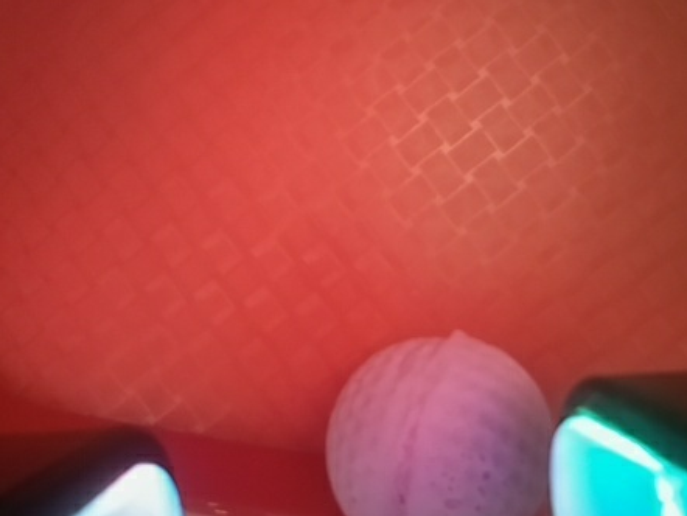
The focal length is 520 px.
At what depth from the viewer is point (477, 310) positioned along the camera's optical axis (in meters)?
0.117

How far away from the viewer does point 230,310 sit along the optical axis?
0.395 feet

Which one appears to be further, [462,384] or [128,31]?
[128,31]

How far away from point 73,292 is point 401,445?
0.284 ft

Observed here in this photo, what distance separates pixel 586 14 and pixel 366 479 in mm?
113

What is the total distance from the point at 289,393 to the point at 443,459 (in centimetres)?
4.7

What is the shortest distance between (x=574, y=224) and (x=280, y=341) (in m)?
0.073

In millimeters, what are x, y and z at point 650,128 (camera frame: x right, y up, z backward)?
(71, 31, -114)

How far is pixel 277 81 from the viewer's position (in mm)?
121

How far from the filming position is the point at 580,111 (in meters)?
0.115

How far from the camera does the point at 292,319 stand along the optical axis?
0.120m

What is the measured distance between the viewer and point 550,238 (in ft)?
0.379

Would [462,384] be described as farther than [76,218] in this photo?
No

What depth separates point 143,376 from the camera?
4.80 inches

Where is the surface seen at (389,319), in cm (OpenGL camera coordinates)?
(1.1, -1.4, -11.8)

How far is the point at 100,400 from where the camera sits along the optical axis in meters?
0.123

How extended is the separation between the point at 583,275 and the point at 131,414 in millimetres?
111

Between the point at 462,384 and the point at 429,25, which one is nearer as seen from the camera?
the point at 462,384

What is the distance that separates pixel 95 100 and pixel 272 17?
47mm

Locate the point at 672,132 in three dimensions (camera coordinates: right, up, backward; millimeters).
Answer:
(77, 30, -114)

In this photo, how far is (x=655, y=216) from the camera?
11.4 cm
